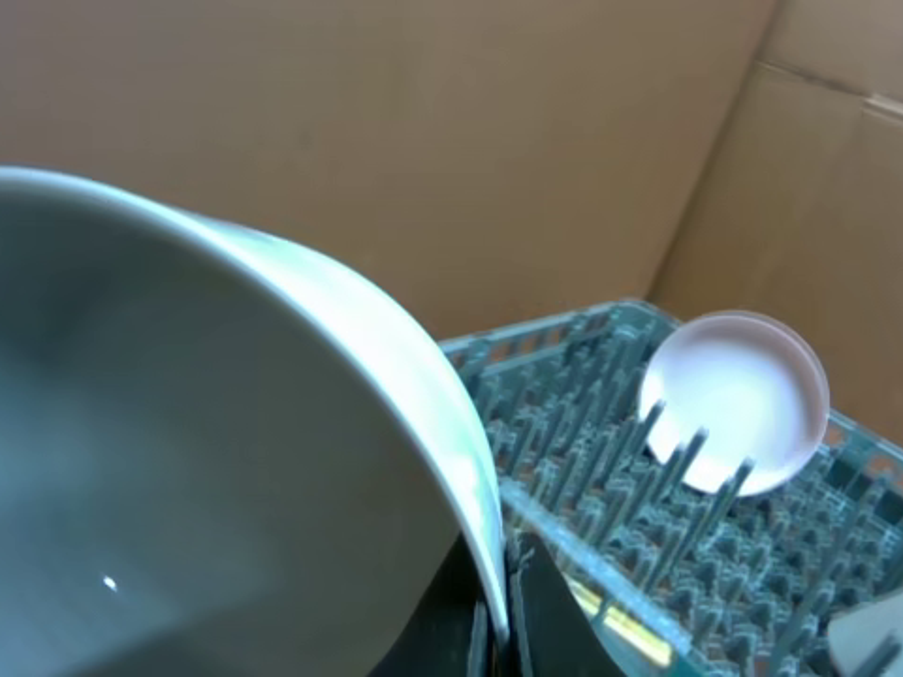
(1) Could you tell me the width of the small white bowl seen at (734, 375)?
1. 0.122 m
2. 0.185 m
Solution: 2. 0.185 m
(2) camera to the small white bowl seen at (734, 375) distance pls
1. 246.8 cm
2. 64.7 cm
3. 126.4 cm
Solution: 2. 64.7 cm
